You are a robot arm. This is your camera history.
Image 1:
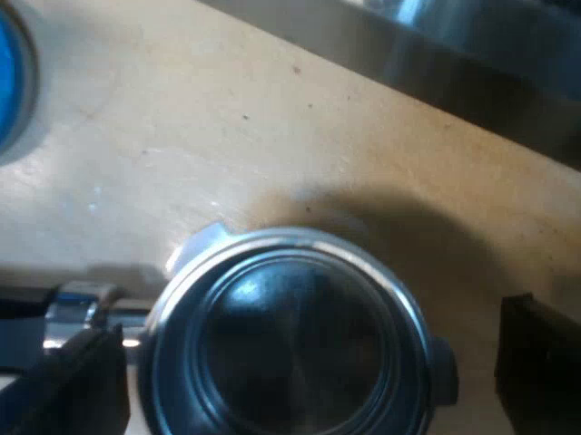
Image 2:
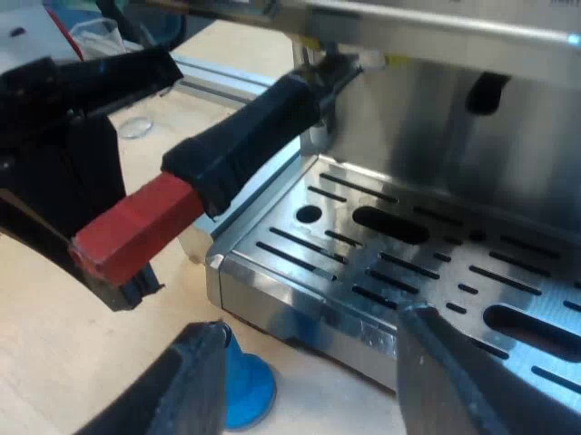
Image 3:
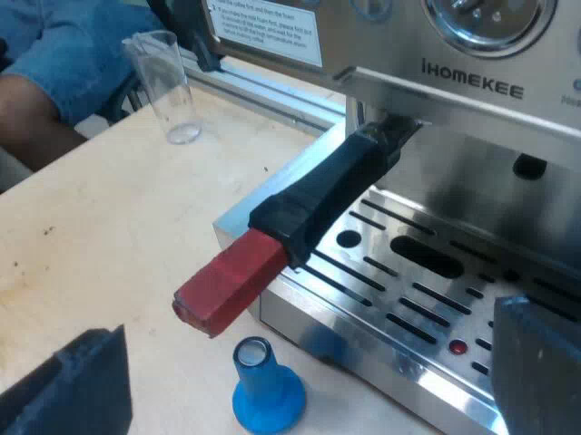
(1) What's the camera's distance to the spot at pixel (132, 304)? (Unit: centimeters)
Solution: 47.6
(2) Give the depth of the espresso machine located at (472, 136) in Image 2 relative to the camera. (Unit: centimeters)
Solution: 34.4
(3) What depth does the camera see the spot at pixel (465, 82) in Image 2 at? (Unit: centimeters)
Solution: 32.4
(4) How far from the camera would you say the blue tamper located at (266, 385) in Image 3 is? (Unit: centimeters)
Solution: 35.2
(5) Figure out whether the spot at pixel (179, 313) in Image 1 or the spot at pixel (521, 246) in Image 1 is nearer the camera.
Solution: spot at pixel (179, 313) in Image 1
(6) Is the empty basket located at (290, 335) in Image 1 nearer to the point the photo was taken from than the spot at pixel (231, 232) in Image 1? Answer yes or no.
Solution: Yes.
